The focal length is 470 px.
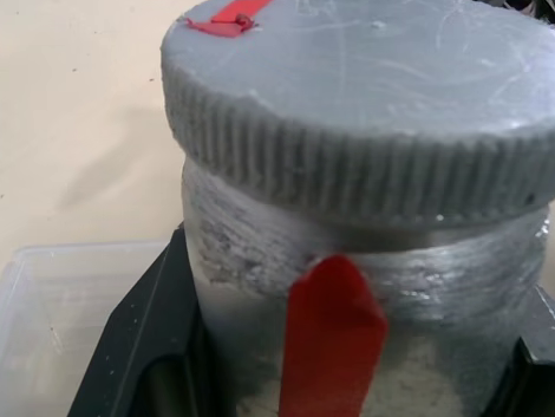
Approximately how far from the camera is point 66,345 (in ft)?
0.764

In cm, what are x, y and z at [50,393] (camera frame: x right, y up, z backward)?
(-10.2, -8.3, -21.4)

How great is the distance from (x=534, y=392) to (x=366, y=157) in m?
0.040

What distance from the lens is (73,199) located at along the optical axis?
0.338 metres

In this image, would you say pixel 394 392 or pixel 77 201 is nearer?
pixel 394 392

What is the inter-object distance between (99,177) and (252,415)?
325 millimetres

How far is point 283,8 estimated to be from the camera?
2.54 inches

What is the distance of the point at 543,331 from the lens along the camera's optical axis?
2.49 inches

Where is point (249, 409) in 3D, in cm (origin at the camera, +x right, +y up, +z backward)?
(-0.4, -2.8, -6.5)

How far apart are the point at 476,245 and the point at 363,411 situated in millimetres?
26

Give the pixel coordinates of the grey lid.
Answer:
(385, 90)

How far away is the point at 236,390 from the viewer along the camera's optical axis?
0.066 m

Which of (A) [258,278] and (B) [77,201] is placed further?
(B) [77,201]

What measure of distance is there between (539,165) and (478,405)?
0.113 ft

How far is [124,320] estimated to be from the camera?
0.213 feet

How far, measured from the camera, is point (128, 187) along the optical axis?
0.350 meters

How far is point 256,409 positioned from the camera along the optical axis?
64 mm
